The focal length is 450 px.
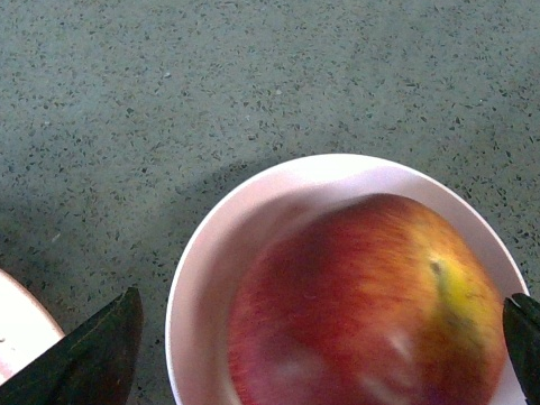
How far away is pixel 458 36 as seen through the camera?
0.267 metres

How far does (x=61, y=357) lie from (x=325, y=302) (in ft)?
0.198

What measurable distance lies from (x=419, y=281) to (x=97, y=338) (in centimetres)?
7.5

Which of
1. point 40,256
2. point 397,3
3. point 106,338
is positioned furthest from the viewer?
point 397,3

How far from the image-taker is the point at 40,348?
0.160 m

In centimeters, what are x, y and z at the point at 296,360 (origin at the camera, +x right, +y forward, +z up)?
(0.7, 10.9, -3.9)

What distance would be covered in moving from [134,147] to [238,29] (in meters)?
0.096

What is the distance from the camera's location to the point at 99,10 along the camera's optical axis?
261mm

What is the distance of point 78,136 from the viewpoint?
0.221 m

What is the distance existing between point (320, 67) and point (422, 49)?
6.3 cm

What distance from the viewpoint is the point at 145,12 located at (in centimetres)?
26.2

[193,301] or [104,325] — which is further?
[193,301]

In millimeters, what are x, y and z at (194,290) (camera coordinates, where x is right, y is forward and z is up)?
(-24, 145, -28)

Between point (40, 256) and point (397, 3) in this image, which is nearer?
point (40, 256)

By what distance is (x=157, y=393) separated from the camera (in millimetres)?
170

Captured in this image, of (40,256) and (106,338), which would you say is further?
(40,256)

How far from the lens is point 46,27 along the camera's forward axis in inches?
9.96

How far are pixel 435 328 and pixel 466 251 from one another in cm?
3.0

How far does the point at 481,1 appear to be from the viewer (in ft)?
0.927

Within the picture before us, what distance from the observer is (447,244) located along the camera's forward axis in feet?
0.401

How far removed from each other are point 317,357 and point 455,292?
3.9 cm

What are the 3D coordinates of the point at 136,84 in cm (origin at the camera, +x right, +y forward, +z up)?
(-7.0, 23.8, 6.2)

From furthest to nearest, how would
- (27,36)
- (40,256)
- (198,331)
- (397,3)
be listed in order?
(397,3) → (27,36) → (40,256) → (198,331)
